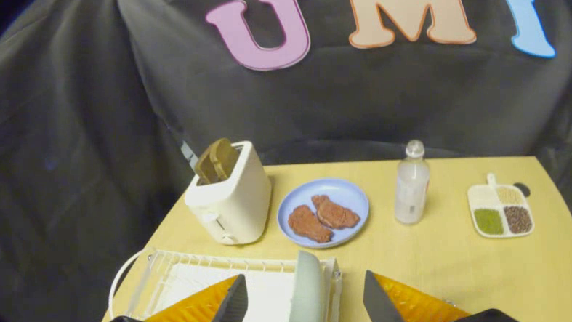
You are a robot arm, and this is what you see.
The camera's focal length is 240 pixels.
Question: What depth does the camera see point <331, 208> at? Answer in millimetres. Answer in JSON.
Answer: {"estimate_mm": 499}

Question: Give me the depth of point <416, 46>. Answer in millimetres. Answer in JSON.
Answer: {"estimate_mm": 466}

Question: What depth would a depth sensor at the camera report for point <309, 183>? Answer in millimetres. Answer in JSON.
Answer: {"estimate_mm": 583}

